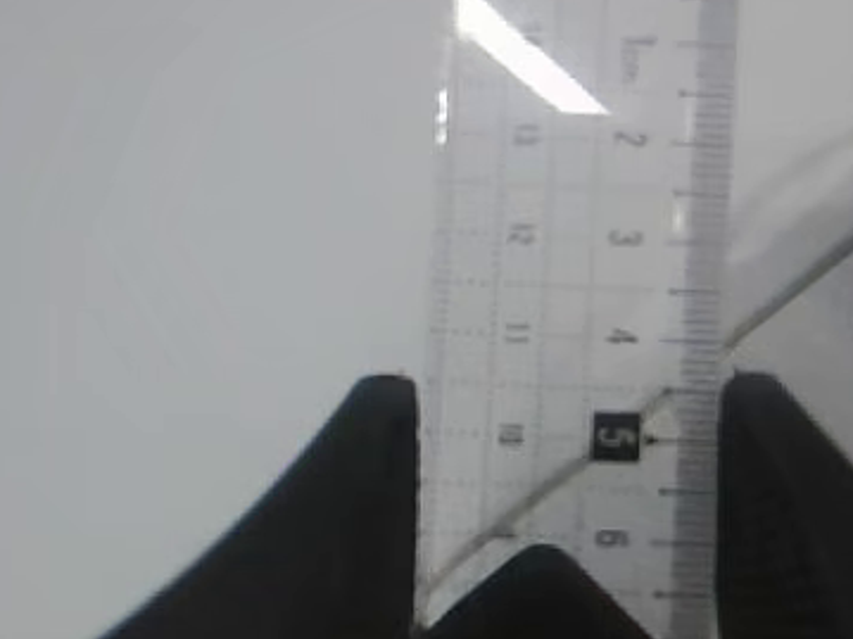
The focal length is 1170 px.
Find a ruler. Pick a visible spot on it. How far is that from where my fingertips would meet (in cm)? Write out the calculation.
Where the fingertips would meet: pixel (567, 459), depth: about 12.0 cm
Ruler: pixel (583, 131), depth: about 11.6 cm
Forward = object depth - fingertip depth = 11.6 - 12.0 = -0.4 cm
Right of the fingertips: about 0.1 cm
Down from the fingertips: about -3.4 cm
Distance = sqrt(forward^2 + right^2 + down^2) = sqrt((-0.4)^2 + 0.1^2 + (-3.4)^2) = 3.4 cm
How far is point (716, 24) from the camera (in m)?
0.115
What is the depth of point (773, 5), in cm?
46.8
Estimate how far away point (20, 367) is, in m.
0.392
